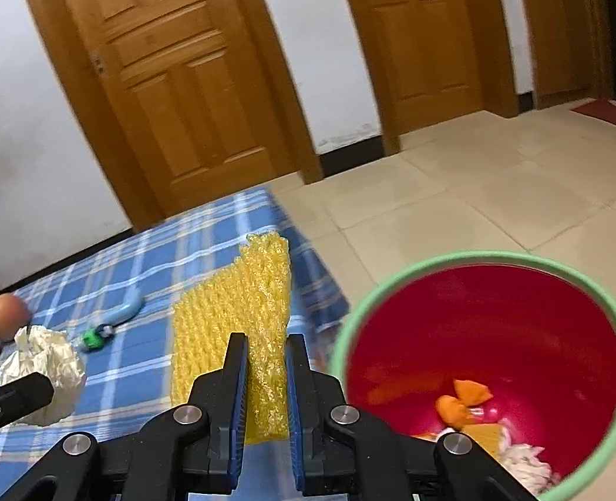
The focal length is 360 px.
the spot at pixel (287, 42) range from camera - 1.4 m.
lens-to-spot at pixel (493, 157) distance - 1.5 m.
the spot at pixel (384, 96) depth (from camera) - 1.6 m.
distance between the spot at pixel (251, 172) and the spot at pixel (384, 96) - 0.8 m.
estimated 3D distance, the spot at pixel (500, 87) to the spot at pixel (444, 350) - 2.1 m.
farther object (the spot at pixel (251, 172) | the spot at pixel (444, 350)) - The spot at pixel (251, 172).
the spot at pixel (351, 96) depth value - 1.6 m.
